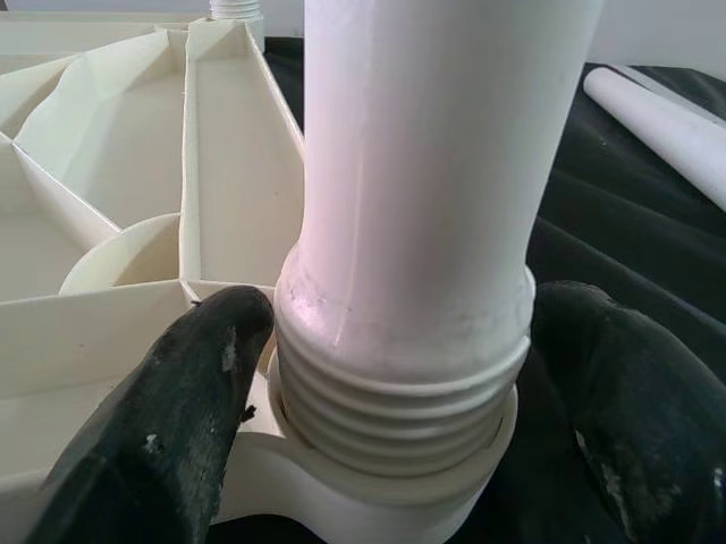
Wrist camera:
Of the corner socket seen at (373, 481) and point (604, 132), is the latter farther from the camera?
yes
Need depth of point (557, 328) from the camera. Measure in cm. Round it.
8 centimeters
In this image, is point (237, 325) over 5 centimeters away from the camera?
yes
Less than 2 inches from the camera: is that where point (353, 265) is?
no
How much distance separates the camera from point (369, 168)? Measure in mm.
55 millimeters
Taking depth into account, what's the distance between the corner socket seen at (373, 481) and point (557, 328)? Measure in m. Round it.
0.04 meters
